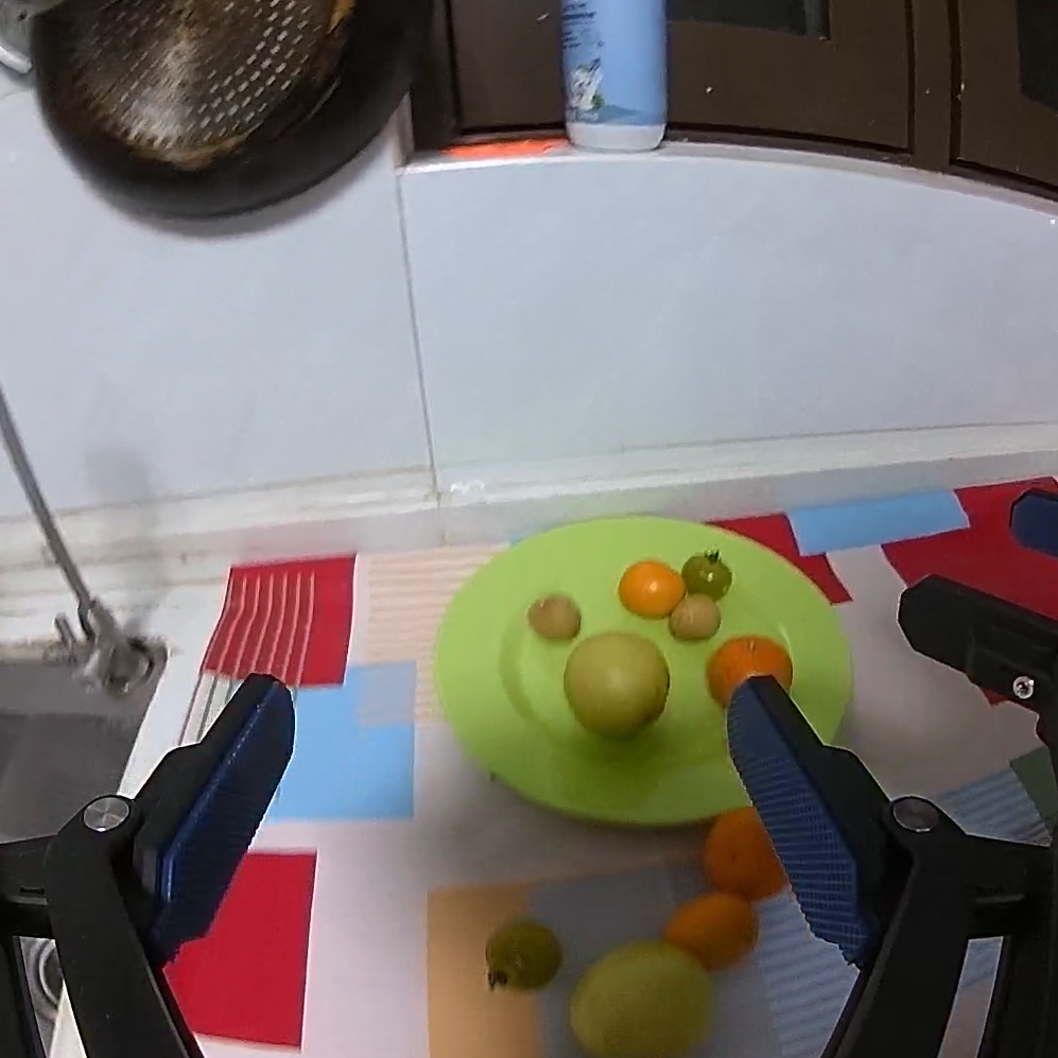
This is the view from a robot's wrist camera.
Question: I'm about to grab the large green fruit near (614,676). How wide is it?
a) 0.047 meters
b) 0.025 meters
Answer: a)

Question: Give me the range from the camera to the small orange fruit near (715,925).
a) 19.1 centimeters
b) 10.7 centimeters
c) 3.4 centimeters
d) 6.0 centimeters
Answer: a)

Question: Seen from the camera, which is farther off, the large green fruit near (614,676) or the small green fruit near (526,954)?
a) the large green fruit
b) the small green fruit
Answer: a)

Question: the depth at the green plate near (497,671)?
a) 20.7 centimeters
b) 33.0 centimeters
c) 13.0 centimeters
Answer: b)

